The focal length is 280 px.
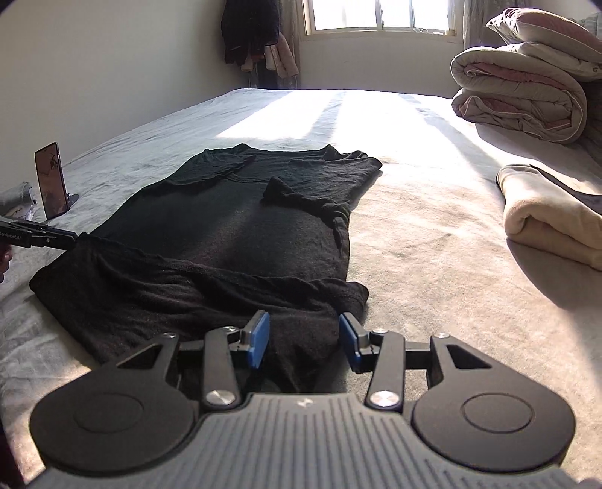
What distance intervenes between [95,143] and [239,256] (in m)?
1.909

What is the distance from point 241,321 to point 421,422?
166 millimetres

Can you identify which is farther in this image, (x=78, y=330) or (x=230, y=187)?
(x=230, y=187)

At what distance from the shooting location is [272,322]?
0.172 metres

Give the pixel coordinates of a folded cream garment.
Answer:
(545,222)

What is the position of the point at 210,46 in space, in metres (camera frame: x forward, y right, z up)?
(1.969, -0.845, 1.869)

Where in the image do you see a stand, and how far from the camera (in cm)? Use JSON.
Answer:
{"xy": [73, 199], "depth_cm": 49.5}

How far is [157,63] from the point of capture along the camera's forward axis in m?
1.602

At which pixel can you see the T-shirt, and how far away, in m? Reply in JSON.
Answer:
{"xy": [233, 225], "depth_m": 0.308}

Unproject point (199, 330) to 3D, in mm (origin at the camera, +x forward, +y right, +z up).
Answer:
(191, -76, -60)

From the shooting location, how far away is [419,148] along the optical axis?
48.3cm

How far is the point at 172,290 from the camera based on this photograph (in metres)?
0.228

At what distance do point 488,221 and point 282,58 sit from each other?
2659mm

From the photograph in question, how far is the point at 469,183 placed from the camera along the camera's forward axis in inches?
13.85

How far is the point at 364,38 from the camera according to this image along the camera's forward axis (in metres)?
1.944

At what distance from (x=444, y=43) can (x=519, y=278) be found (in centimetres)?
246.2

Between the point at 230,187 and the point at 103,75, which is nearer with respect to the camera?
the point at 230,187

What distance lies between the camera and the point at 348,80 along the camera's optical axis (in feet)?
7.329

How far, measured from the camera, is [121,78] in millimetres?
1399

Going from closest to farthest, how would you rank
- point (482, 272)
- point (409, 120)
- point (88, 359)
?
1. point (88, 359)
2. point (482, 272)
3. point (409, 120)
